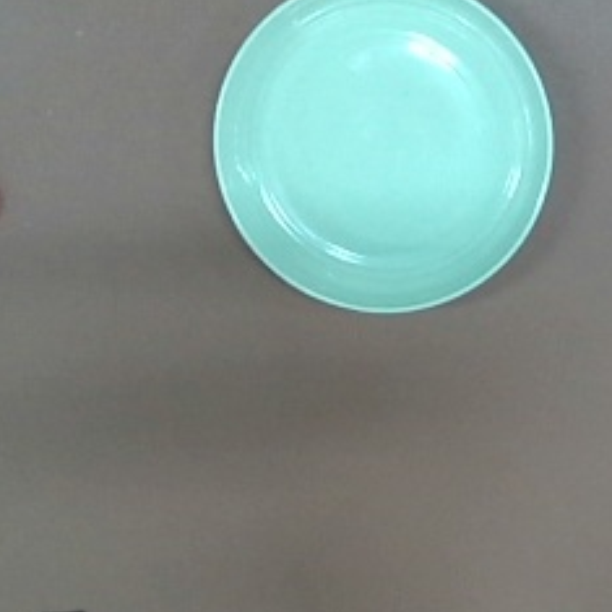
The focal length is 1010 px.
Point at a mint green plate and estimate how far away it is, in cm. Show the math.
Position in the image: (384, 136)
Edges: (214, 143), (550, 143)
Size in pixels = 550 - 214 = 336 px
Real size ~ 19.7 cm
Depth = focal length * real size / size in pixels = 1010 * 19.7 / 336 = 59.2 cm
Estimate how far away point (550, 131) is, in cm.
60.7
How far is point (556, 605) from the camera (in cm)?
66.4
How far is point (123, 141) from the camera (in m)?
0.617
